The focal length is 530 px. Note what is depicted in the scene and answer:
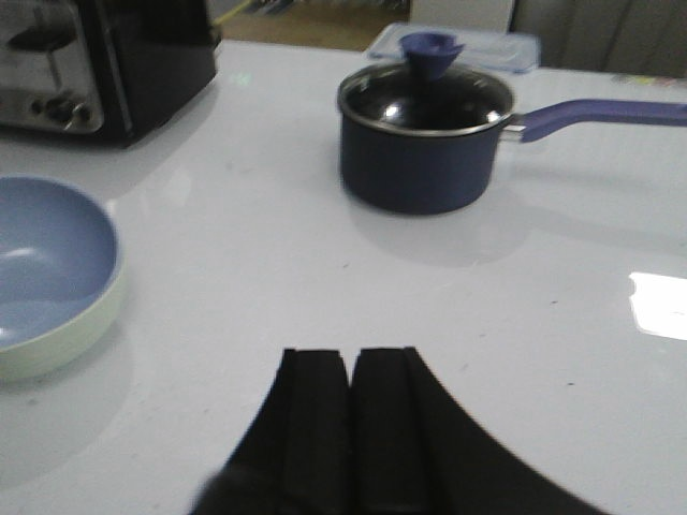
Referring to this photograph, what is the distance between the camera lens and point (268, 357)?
0.381 meters

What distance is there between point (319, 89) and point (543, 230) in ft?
1.311

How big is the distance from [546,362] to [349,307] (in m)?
0.150

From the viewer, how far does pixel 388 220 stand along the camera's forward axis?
0.517 metres

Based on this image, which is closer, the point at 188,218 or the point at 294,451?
the point at 294,451

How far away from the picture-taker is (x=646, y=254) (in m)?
0.480

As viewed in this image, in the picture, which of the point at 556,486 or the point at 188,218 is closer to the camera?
the point at 556,486

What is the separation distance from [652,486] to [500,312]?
150 mm

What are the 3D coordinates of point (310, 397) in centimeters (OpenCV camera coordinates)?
(-0.5, 2.8, 9.6)

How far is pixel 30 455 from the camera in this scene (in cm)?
32.0

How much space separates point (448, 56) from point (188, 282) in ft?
1.002

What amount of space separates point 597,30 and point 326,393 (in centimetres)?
165.1

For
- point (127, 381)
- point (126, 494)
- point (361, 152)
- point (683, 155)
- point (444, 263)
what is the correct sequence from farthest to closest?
point (683, 155)
point (361, 152)
point (444, 263)
point (127, 381)
point (126, 494)

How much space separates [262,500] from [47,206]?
392 mm

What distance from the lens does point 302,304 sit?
42.4 centimetres

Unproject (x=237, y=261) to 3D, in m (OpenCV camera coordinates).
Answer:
(-0.090, 0.014, 0.464)

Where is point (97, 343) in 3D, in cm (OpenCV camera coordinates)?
(-17.8, 7.2, 38.9)

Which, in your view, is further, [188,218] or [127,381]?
[188,218]

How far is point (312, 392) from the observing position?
9.8 centimetres

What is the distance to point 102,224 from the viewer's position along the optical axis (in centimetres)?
39.1

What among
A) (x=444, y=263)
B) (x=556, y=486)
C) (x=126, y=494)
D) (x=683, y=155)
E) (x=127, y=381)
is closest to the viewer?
(x=556, y=486)

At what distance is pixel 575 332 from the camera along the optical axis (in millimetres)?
404

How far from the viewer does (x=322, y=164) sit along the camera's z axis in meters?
0.599
